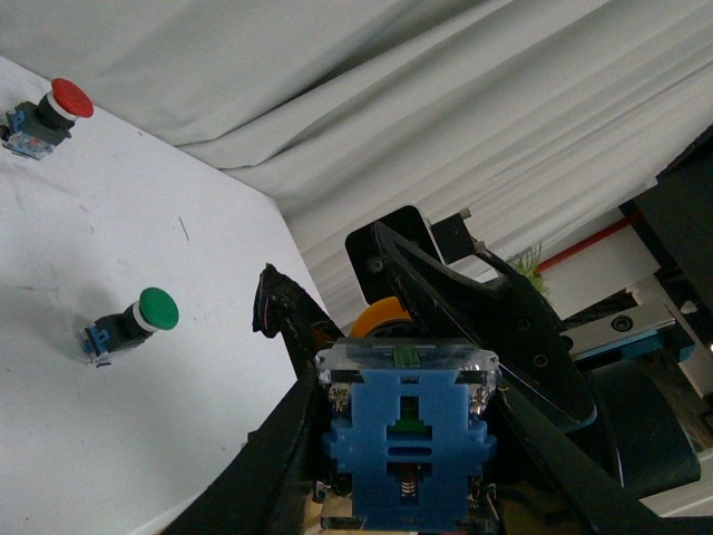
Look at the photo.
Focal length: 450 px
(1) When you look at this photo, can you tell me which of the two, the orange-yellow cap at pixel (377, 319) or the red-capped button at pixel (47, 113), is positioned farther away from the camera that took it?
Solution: red-capped button
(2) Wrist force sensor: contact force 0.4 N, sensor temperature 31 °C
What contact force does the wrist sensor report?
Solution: The wrist sensor reports a contact force of 0.4 N.
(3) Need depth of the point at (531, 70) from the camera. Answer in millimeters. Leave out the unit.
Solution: 848
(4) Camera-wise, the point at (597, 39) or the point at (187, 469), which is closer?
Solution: point at (187, 469)
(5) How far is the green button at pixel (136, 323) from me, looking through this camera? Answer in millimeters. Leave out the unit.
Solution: 347
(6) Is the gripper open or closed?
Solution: Closed around an object.
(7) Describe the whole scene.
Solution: A black gripper holds a part with a blue and clear housing close to the camera, above a white surface. Two push buttons, one red and one green, lie on the surface to the left. A pale curtain hangs behind, and some of the room shows on the right.
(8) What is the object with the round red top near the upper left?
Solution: It is a push button with a red cap.
